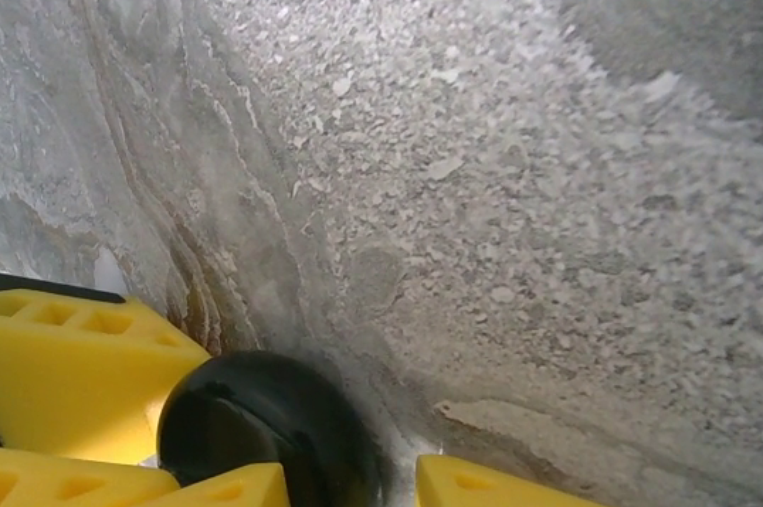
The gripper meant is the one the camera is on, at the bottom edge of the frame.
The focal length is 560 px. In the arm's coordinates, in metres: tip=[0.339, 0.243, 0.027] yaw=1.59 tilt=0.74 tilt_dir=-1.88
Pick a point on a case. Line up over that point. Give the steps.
Case: pixel (261, 451)
Where the gripper would land: (349, 482)
Error right in the picture ~ -0.014 m
Error up in the picture ~ 0.003 m
Picture right, in the arm's axes = (cos(yaw), sin(yaw)) = (cos(1.59), sin(1.59)) = (-0.019, 1.000)
Picture up, in the arm's axes = (-sin(yaw), cos(yaw)) = (-1.000, -0.019)
Move = error right * picture right + error up * picture up = -0.014 * (-0.019, 1.000) + 0.003 * (-1.000, -0.019) = (-0.003, -0.014) m
New position = tip + move = (0.339, 0.243) + (-0.003, -0.014) = (0.336, 0.229) m
Distance to move = sqrt((-0.003)**2 + (-0.014)**2) = 0.014 m
Lined up to begin with (within 0.02 m)? 0.014 < 0.02, so yes
